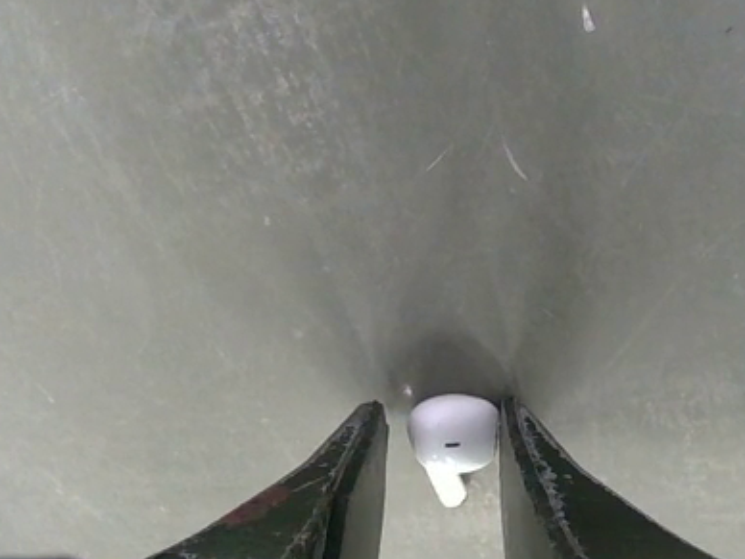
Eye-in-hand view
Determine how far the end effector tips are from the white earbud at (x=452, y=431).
That's about 4 mm.
